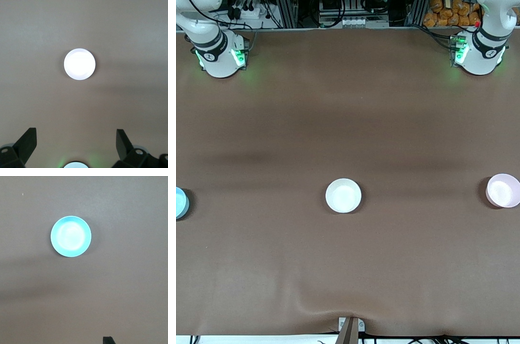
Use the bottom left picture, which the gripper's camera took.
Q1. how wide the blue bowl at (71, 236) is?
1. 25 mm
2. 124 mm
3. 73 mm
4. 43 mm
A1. 2

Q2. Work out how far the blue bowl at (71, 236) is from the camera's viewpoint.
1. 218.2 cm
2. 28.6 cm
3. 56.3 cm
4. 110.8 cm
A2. 3

